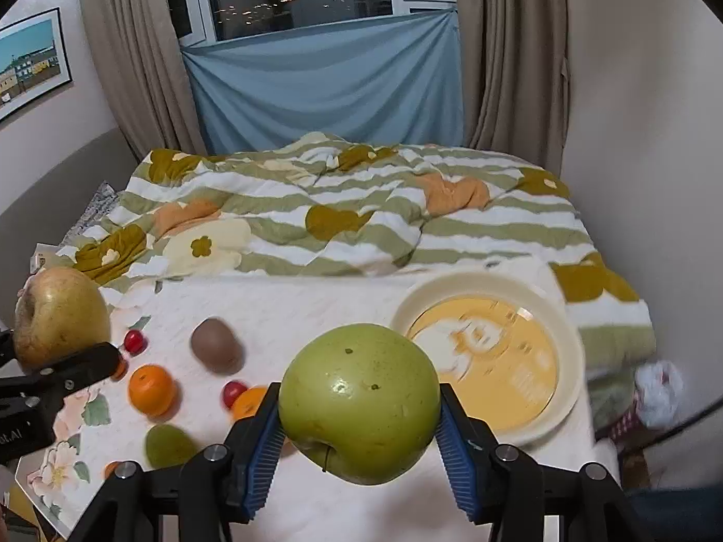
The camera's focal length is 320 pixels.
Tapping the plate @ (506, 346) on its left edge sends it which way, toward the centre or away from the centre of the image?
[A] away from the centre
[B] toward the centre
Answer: [A] away from the centre
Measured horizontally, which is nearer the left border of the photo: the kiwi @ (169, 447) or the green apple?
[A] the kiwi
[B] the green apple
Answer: [A] the kiwi
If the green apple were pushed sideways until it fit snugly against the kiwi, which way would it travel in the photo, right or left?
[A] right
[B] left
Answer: [B] left
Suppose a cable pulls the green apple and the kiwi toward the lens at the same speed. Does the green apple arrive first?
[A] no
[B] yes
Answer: [B] yes
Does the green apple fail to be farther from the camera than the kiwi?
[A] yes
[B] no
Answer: [A] yes
